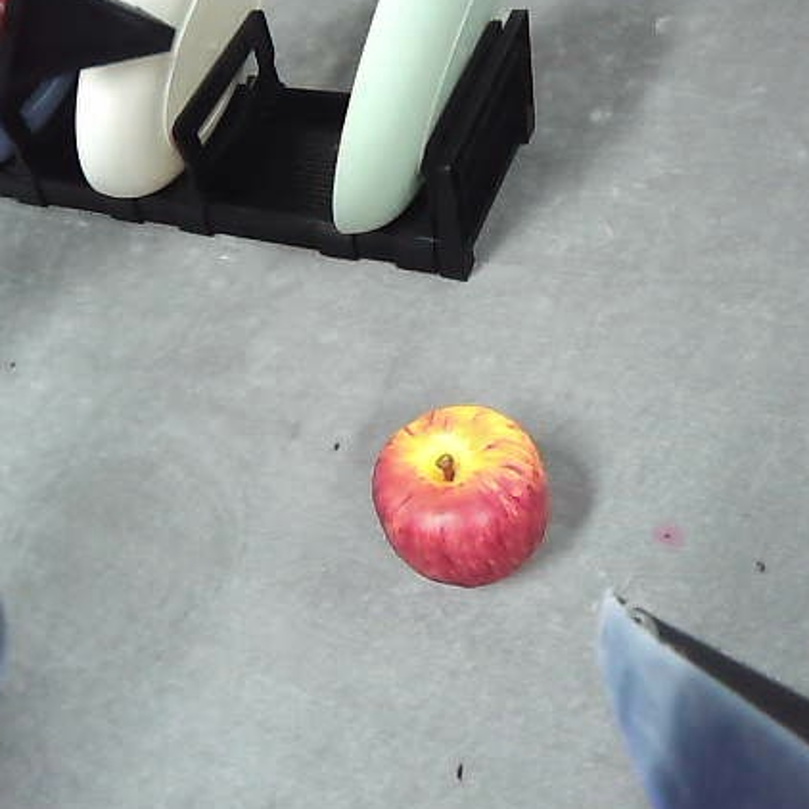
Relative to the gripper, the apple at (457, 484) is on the right.
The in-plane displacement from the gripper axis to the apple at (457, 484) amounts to 5.3 cm to the right and 6.3 cm down.
